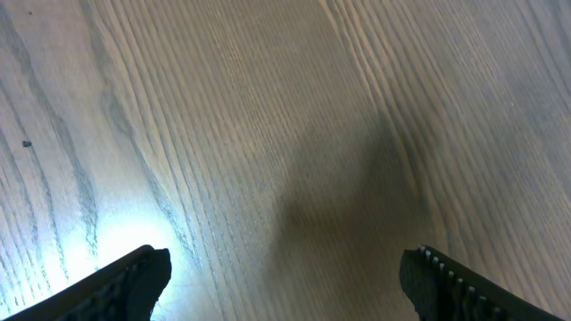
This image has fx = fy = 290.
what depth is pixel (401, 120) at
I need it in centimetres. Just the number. 25.8
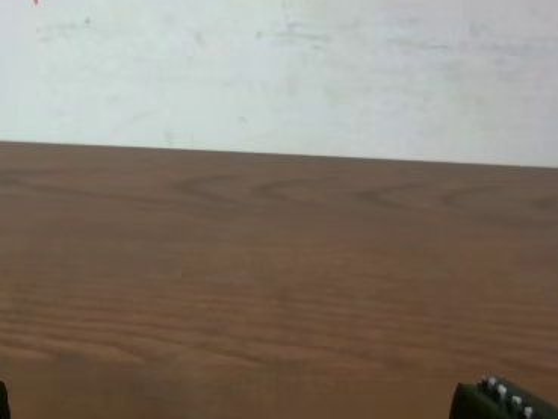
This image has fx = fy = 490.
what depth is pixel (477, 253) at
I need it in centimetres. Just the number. 47.1
